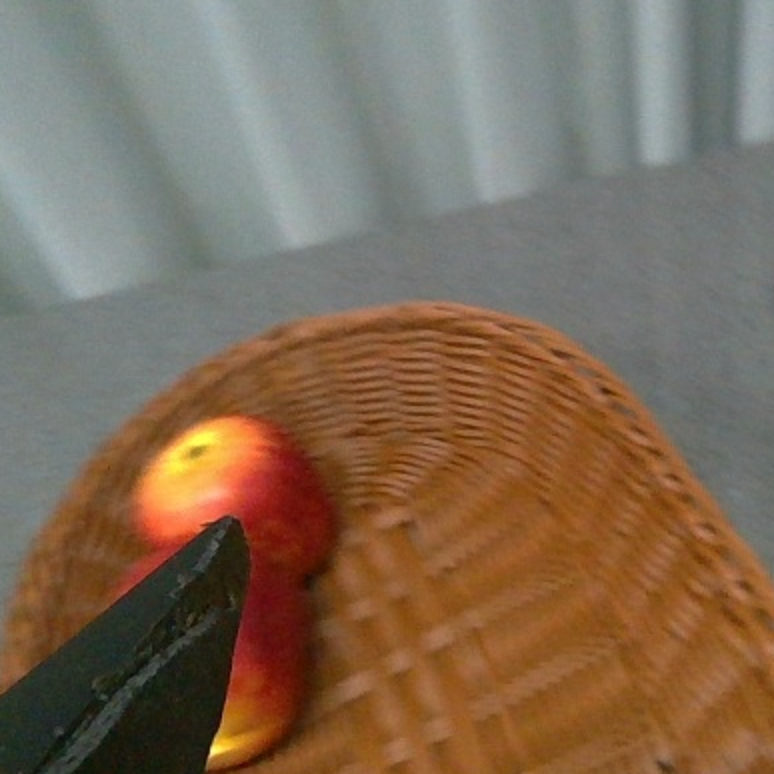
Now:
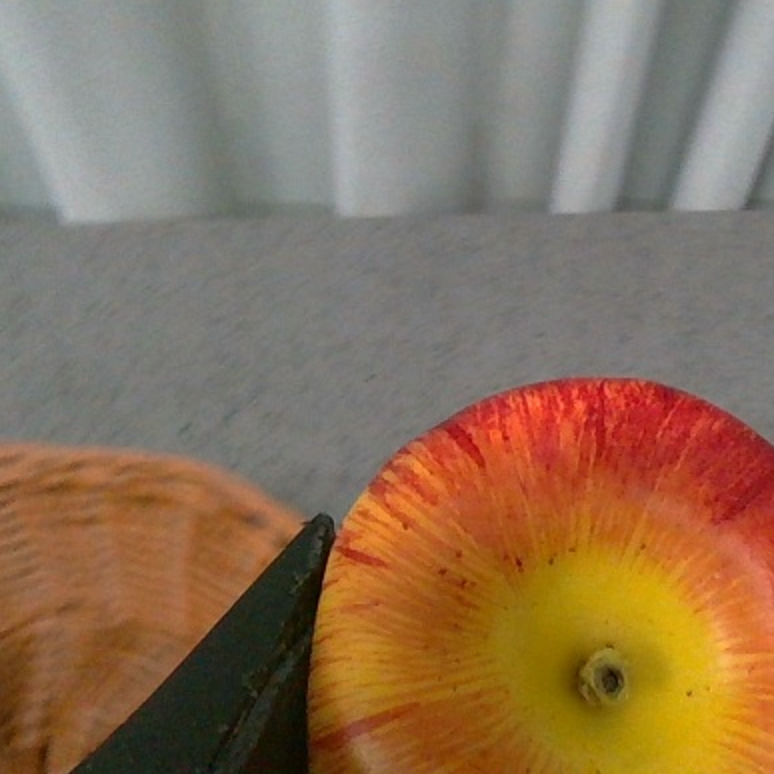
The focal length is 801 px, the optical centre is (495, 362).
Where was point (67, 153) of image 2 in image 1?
[291, 191]
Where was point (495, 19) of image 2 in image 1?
[568, 30]
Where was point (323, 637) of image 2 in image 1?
on the gripper
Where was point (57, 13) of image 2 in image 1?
[279, 91]
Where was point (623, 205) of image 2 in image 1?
[698, 153]
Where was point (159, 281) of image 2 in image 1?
[367, 265]
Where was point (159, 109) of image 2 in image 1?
[346, 150]
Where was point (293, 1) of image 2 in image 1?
[426, 50]
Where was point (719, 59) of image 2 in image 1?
[743, 16]
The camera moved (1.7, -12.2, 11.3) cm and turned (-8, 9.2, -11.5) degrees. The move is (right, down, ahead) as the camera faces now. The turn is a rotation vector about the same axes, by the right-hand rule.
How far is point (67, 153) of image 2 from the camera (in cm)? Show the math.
Same point in image 1: (291, 191)
Lens distortion: small
Corrected for the turn = (291, 191) rotated by (8, -9.2, 11.5) degrees = (190, 2)
Shift in y = 2 - 153 = -151 px
Pixels from centre = 2 - 362 = -360 px
Depth = (focal length * move down - pixels from centre * move ahead) / shift = (801 * (-12.2) - (-360) * 11.3) / (-151) = (-9772.2 - (-4068)) / (-151) = -5704.2 / (-151) = 37.8 cm
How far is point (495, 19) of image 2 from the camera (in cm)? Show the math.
Same point in image 1: (568, 30)
Lens distortion: small
Corrected for the turn = (568, 30) rotated by (8, -9.2, 11.5) degrees = (521, -96)
Shift in y = -96 - 19 = -115 px
Pixels from centre = -96 - 362 = -458 px
Depth = (focal length * move down - pixels from centre * move ahead) / shift = (801 * (-12.2) - (-458) * 11.3) / (-115) = (-9772.2 - (-5175.4)) / (-115) = -4596.8 / (-115) = 40.0 cm
